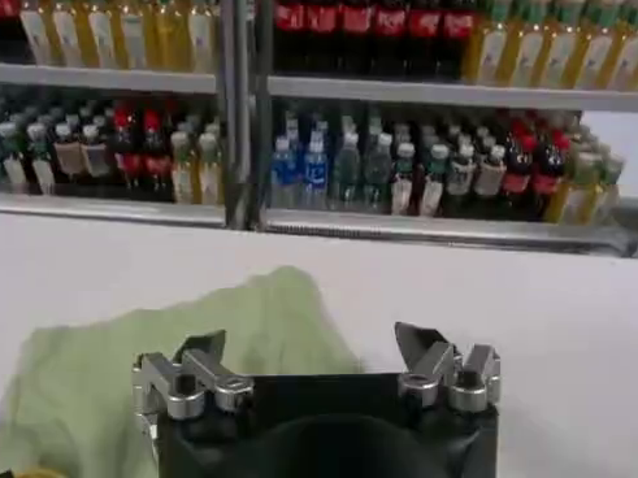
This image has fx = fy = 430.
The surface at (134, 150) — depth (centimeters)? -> 104.9 cm
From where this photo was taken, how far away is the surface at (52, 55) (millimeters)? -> 941 mm
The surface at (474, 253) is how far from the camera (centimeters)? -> 33.4 cm
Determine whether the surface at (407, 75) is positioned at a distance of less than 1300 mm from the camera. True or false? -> true
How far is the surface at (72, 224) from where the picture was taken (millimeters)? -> 330 mm
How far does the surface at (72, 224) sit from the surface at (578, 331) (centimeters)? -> 36.8 cm
